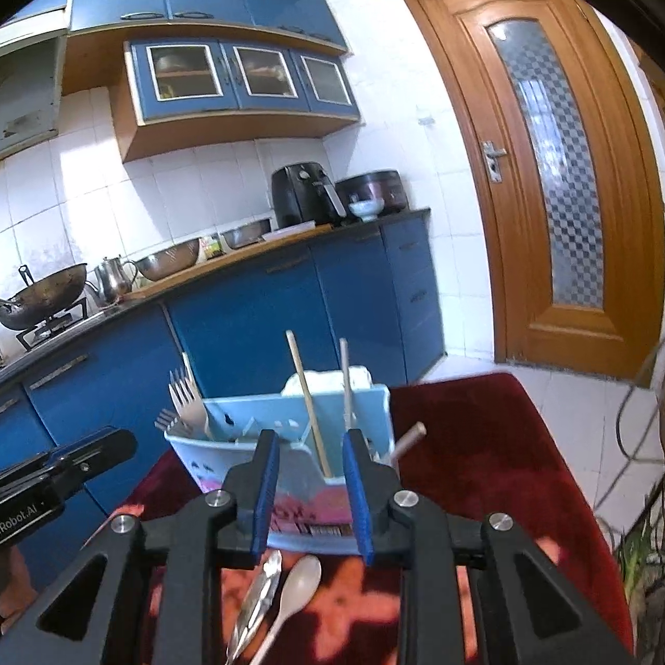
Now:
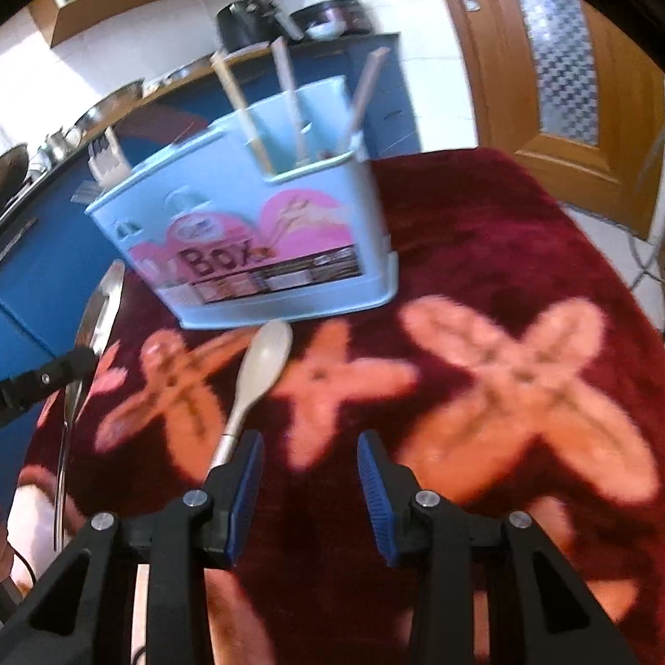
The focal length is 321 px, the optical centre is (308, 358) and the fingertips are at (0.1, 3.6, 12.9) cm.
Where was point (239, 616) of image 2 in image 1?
out of view
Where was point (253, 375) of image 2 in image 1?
[292, 596]
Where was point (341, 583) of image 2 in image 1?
out of view
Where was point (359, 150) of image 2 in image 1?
[394, 452]
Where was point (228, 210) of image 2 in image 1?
[291, 492]
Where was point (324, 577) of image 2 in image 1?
out of view
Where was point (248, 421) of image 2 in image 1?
[285, 626]
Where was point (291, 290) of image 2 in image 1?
[325, 536]
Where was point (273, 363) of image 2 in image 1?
[307, 591]
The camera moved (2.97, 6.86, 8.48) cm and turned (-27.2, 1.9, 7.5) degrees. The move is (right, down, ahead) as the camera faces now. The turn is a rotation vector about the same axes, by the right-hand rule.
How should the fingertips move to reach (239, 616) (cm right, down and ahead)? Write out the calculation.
In image 1: out of view, so can't triangulate
Depth ≈ 11.2 cm
Right of the camera ≈ -3.3 cm
Down from the camera ≈ 12.2 cm
From the fingertips = (right, down, depth) - fingertips = (-3.3, 12.2, 11.2) - (0.1, 3.6, 12.9) = (-3.4, 8.6, -1.7) cm
Would the fingertips close on that exact spot? no
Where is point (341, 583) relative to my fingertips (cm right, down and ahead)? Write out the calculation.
In image 1: out of view, so can't triangulate
Depth ≈ 11.1 cm
Right of the camera ≈ 1.4 cm
Down from the camera ≈ 9.6 cm
From the fingertips = (right, down, depth) - fingertips = (1.4, 9.6, 11.1) - (0.1, 3.6, 12.9) = (1.3, 6.0, -1.8) cm
Would the fingertips close on that exact spot? no
